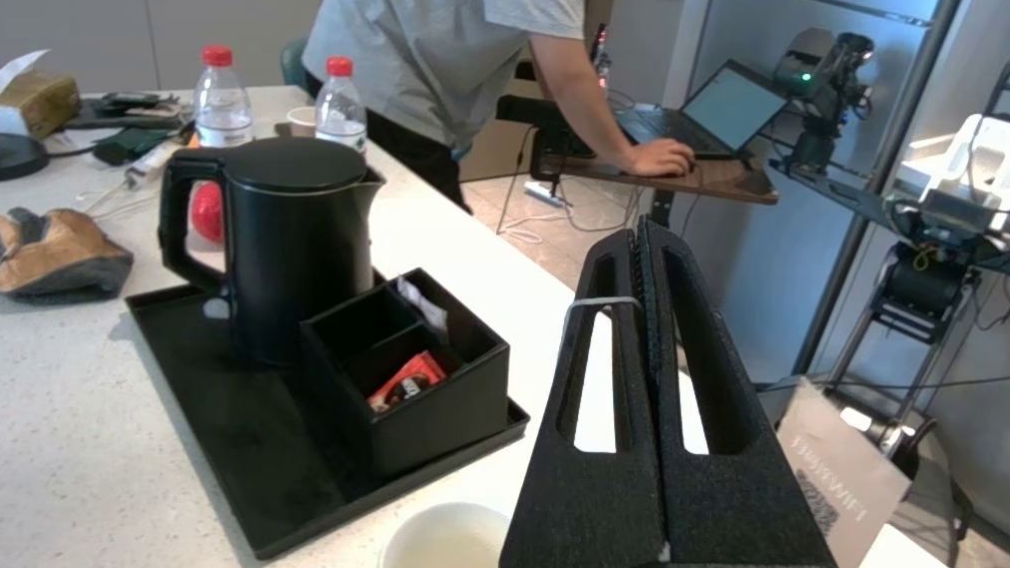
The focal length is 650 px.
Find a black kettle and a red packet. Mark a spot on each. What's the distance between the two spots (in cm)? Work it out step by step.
Black kettle: at (299, 183), depth ~ 54.8 cm
Red packet: at (419, 374), depth ~ 55.0 cm
Difference across the image ~ 19.2 cm
Depth difference = 55.0 - 54.8 = 0.2 cm
Straight-line distance = sqrt(difference across the image**2 + depth difference**2) = sqrt(19.2**2 + 0.2**2) = 19.2 cm
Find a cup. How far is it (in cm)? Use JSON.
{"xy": [437, 564], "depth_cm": 39.3}
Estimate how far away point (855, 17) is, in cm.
153.3
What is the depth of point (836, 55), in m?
1.184
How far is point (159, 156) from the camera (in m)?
0.917
